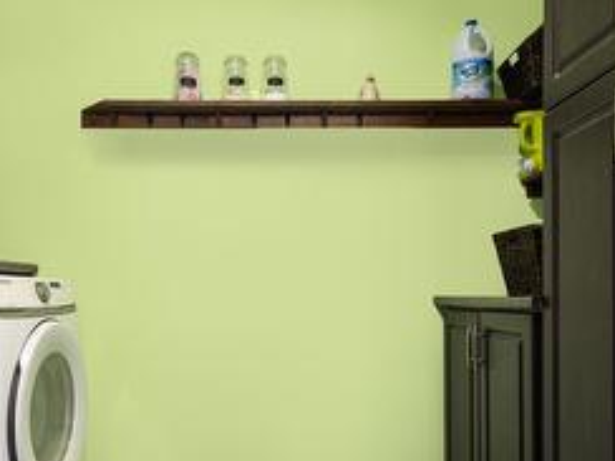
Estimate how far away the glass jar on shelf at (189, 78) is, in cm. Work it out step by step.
Edge pixels: (187, 51), (188, 100)
Actual size ≈ 17.7 cm
Apparent size = √((188 - 187)² + (100 - 51)²) = 49 px
Focal length ≈ 670 px
Distance = focal length × actual size / apparent size = 670 × 17.7 / 49 = 242.0 cm
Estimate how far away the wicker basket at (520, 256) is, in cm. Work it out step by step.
Edge pixels: (518, 225), (518, 297)
Actual size ≈ 20.1 cm
Apparent size = 297 - 225 = 72 px
Distance = focal length × actual size / apparent size = 670 × 20.1 / 72 = 187.0 cm
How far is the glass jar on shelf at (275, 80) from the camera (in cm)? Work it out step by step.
Edge pixels: (275, 55), (275, 99)
Actual size ≈ 16.1 cm
Apparent size = 99 - 55 = 44 px
Distance = focal length × actual size / apparent size = 670 × 16.1 / 44 = 245.2 cm
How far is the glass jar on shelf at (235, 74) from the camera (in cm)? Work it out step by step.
Edge pixels: (236, 55), (236, 99)
Actual size ≈ 15.9 cm
Apparent size = 99 - 55 = 44 px
Distance = focal length × actual size / apparent size = 670 × 15.9 / 44 = 242.1 cm
